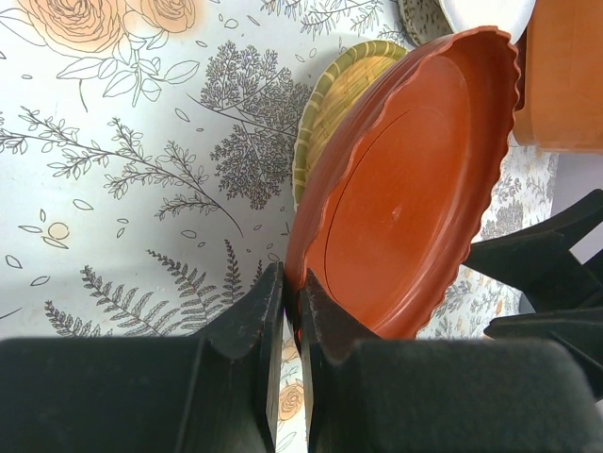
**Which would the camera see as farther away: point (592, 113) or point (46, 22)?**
Point (592, 113) is the more distant one.

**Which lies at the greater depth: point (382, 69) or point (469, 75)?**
That would be point (382, 69).

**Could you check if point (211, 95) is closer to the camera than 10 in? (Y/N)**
Y

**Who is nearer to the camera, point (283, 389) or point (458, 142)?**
Point (458, 142) is closest.

